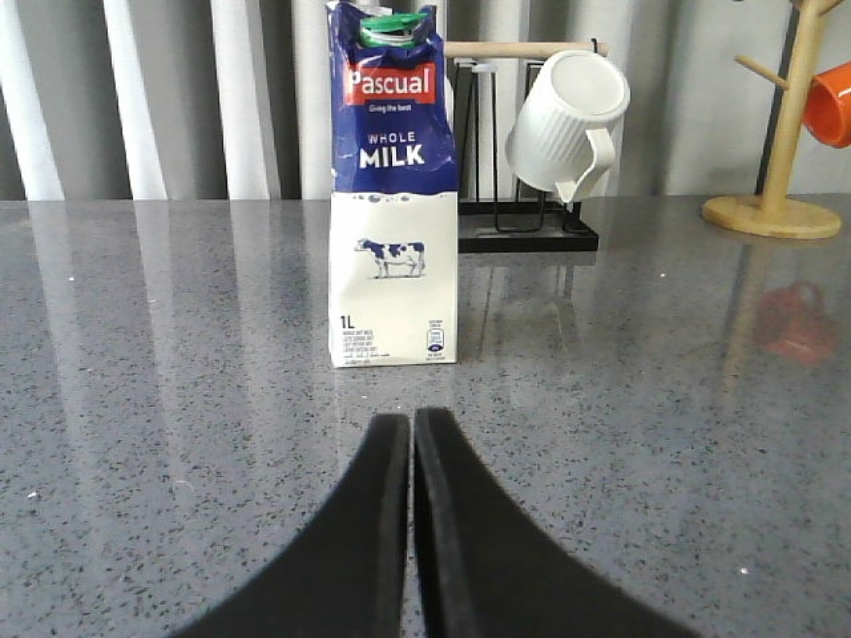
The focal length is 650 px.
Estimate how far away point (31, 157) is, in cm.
71.3
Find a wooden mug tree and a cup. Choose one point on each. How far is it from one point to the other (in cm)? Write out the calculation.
Wooden mug tree: at (769, 213), depth ≈ 67.9 cm
Cup: at (560, 146), depth ≈ 53.7 cm
Difference across the image ≈ 24.7 cm
Depth difference = 67.9 − 53.7 = 14.2 cm
Total distance = √(difference across the image² + depth difference²) = √(24.7² + 14.2²) = 28.5 cm
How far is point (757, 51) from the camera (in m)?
0.732
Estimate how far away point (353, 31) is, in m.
0.335
